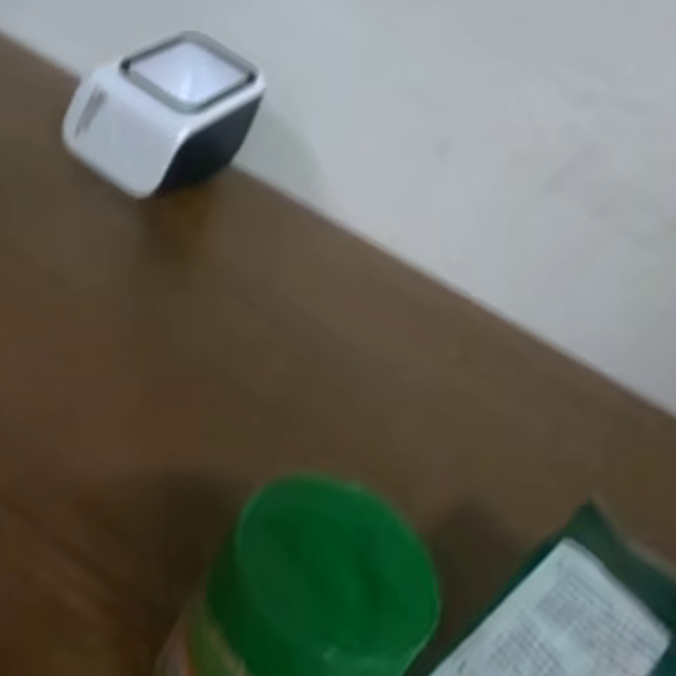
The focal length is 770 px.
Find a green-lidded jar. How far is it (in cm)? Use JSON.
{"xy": [307, 622], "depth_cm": 20.1}
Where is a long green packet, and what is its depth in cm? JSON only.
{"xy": [598, 627], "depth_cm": 27.9}
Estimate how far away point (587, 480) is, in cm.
48.3
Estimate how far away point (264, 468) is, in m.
0.365
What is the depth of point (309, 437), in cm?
39.8
